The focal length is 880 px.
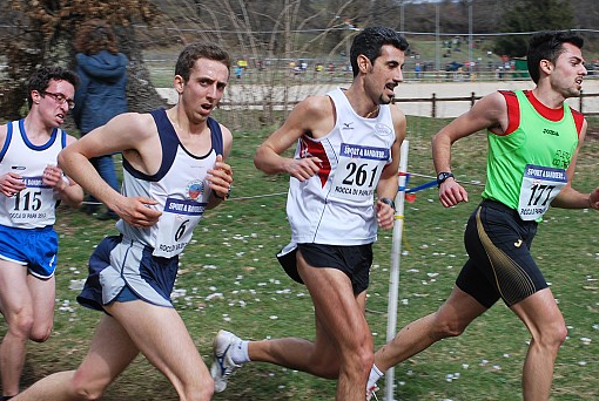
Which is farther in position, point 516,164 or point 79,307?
point 79,307

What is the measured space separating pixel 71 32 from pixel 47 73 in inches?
233

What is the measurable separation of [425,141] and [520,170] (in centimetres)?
1079

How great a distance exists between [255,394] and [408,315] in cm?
185

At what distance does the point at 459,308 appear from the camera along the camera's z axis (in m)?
4.81

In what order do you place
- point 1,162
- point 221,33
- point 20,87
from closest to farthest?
1. point 1,162
2. point 20,87
3. point 221,33

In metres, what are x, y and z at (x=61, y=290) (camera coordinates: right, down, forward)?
(-2.06, 0.78, 7.69)

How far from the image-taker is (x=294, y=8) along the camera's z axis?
1450 cm

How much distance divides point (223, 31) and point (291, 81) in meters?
1.43

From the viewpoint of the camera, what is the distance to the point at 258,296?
747 cm

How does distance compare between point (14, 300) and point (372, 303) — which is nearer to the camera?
point (14, 300)

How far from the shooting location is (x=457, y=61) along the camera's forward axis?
30140 mm

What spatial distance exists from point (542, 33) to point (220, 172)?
197 cm

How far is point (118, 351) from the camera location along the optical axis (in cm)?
418

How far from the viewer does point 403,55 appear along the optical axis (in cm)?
451

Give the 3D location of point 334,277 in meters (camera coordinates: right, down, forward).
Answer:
(0.17, 0.37, 4.28)

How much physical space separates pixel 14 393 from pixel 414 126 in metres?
12.9

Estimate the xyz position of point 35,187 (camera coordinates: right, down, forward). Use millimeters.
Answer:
(-1600, -82, 5384)

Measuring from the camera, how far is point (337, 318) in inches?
166

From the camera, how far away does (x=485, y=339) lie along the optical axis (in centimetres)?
635

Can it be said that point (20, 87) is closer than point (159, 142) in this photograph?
No

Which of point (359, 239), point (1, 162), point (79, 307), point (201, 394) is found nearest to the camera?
point (201, 394)

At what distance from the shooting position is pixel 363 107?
4.46 meters
